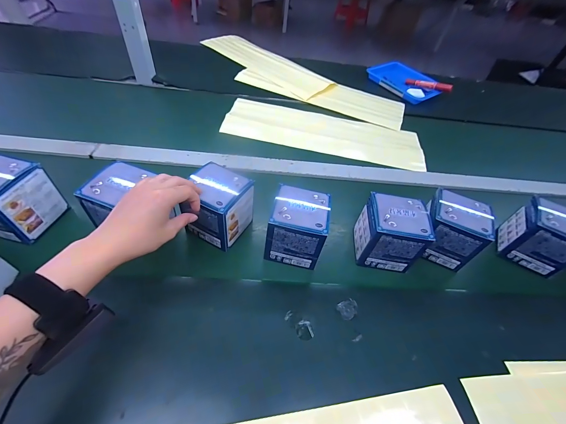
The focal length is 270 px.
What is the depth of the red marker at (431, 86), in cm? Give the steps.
Edges: (405, 82), (452, 88)
True span across the line of sight ≈ 15.0 cm
Apparent span = √((452 − 405)² + (88 − 82)²) = 47 px
Distance from the camera = focal length × true span / apparent span = 270 × 15.0 / 47 = 86.2 cm
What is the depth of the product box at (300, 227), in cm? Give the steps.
Edges: (306, 189), (290, 264)
True span across the line of sight ≈ 11.6 cm
Apparent span = √((306 − 290)² + (264 − 189)²) = 77 px
Distance from the camera = focal length × true span / apparent span = 270 × 11.6 / 77 = 40.7 cm
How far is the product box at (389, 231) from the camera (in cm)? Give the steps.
Edges: (352, 231), (434, 232)
True span across the line of sight ≈ 12.7 cm
Apparent span = √((434 − 352)² + (232 − 231)²) = 82 px
Distance from the camera = focal length × true span / apparent span = 270 × 12.7 / 82 = 41.8 cm
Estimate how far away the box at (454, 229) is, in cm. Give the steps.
Edges: (455, 192), (455, 271)
True span across the line of sight ≈ 12.7 cm
Apparent span = 271 − 192 = 79 px
Distance from the camera = focal length × true span / apparent span = 270 × 12.7 / 79 = 43.4 cm
